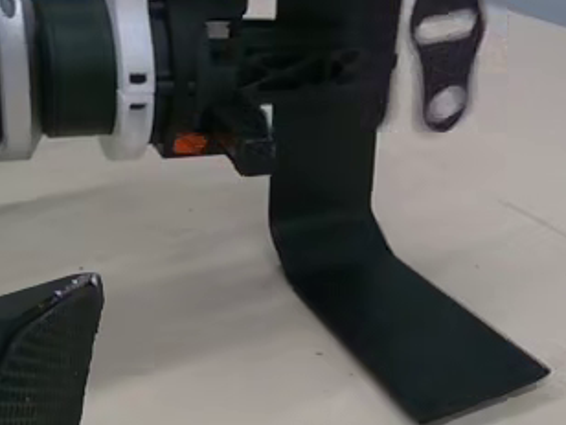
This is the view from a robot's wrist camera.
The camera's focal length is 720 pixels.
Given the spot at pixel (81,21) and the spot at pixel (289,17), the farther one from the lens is the spot at pixel (289,17).
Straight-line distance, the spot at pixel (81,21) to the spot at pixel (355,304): 0.145m.
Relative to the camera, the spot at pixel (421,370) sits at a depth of 0.252m.
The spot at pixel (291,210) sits 0.318m from the camera.
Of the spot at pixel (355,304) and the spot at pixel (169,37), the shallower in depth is the spot at pixel (169,37).
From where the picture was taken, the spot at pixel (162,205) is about 0.348m away.
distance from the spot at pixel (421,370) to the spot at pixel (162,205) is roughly 0.154m
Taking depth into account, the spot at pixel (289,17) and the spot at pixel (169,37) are 0.051m apart.
